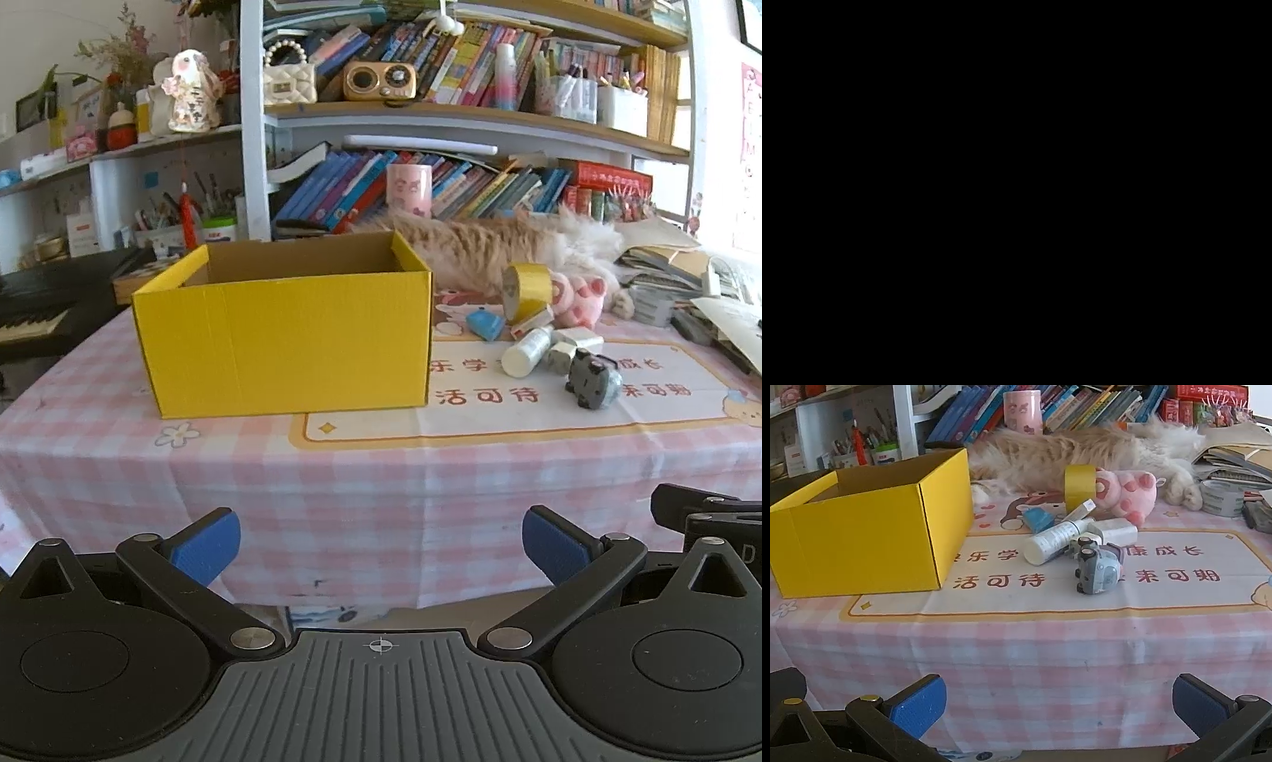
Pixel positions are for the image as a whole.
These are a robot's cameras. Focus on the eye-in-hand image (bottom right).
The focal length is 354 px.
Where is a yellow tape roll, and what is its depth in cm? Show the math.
Pixel: (1079, 486)
Opposite edges: (1063, 489), (1097, 489)
Span in the image = 1097 - 1063 = 34 px
Actual span ≈ 4.5 cm
Distance = focal length × actual span / span in the image = 354 × 4.5 / 34 = 46.9 cm
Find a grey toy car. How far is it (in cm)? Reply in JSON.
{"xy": [1098, 570], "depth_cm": 32.3}
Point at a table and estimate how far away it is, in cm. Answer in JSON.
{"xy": [1052, 657], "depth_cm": 29.8}
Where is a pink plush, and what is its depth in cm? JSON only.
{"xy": [1130, 492], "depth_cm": 46.6}
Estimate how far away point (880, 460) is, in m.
0.837
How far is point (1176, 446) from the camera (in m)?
0.609
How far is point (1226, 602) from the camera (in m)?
0.324
